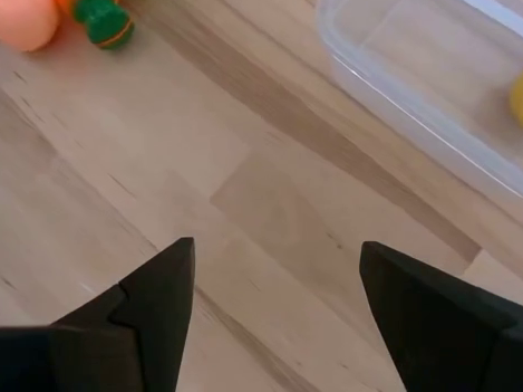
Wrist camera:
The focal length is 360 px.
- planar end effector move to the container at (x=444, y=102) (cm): 12.7 to the right; 2.9 up
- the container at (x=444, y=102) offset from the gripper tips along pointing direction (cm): 15.3
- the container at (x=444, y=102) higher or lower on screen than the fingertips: higher
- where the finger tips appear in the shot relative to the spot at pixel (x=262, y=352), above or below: above
